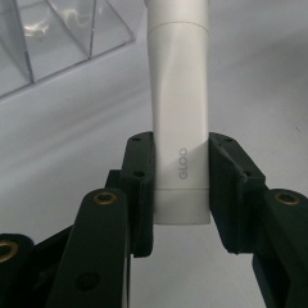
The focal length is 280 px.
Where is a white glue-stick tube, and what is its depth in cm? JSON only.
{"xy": [180, 116], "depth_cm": 8.8}
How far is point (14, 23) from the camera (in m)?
0.133
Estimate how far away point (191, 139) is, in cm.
8.9
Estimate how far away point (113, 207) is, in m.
0.066
